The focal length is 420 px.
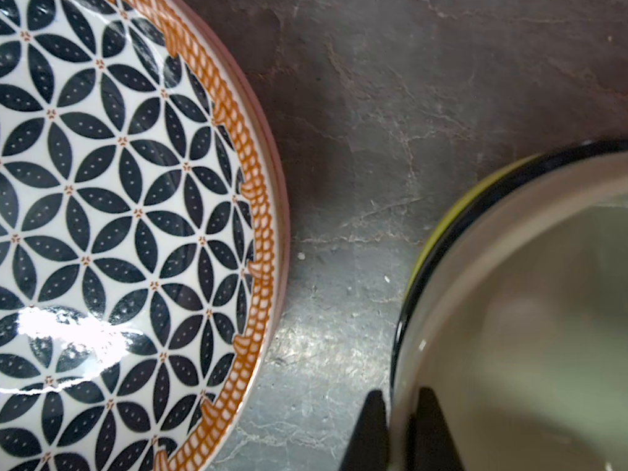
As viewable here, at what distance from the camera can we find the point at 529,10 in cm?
15.2

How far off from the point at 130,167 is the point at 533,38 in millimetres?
168

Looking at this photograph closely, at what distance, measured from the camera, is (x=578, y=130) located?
0.519ft

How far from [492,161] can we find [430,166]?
2.7 cm

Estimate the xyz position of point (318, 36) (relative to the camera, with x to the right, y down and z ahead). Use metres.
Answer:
(0.002, -0.078, 0.169)

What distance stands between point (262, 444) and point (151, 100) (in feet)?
0.482

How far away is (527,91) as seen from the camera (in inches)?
6.25

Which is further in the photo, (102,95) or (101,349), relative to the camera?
(101,349)

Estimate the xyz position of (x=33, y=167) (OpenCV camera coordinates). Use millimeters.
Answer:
(-101, -25, 176)

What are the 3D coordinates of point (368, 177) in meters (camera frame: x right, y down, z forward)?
(0.024, -0.024, 0.177)

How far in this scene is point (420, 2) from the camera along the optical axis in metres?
0.159

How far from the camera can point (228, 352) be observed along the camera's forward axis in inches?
6.31

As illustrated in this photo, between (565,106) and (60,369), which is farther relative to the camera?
(60,369)

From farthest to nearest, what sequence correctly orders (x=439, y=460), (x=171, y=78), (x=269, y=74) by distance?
(x=269, y=74) → (x=171, y=78) → (x=439, y=460)

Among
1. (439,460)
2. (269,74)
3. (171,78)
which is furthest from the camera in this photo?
(269,74)

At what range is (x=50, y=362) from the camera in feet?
0.626

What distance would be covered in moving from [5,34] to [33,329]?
0.337ft

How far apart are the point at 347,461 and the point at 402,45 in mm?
143

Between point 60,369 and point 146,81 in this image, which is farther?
point 60,369

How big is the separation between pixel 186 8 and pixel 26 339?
0.134m

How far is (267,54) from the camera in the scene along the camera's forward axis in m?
0.173

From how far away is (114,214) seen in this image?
176 millimetres

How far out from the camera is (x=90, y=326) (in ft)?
0.612
